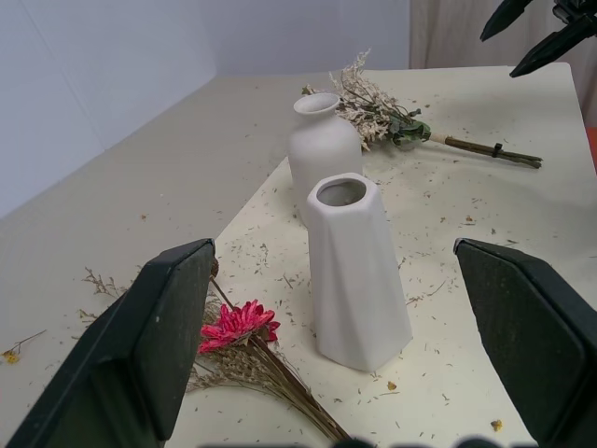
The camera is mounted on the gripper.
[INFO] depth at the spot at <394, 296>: 24 cm
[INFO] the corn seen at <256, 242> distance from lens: not found
